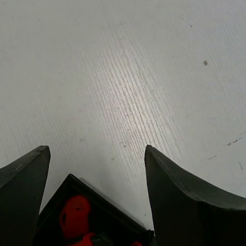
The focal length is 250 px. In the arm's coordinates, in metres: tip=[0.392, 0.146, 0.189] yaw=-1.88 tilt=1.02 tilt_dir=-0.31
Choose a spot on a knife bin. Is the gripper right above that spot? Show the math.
Knife bin: pixel (72, 183)
Going straight down, the gripper lands at: (101, 155)
Gap right in the image ≈ -0.027 m
Gap up in the image ≈ -0.027 m
Image right, in the arm's axes = (cos(yaw), sin(yaw)) = (cos(-1.88), sin(-1.88)) = (-0.304, -0.953)
Image up, in the arm's axes = (-sin(yaw), cos(yaw)) = (0.953, -0.304)
Move = gap right × image right + gap up × image up = -0.027 × (-0.304, -0.953) + (-0.027) × (0.953, -0.304) = (-0.018, 0.034) m
New position = tip + move = (0.392, 0.146) + (-0.018, 0.034) = (0.374, 0.180) m
Distance to move = √((-0.018)² + 0.034²) = 0.038 m
Lined up (within 0.02 m)? 0.038 ≥ 0.02, so no
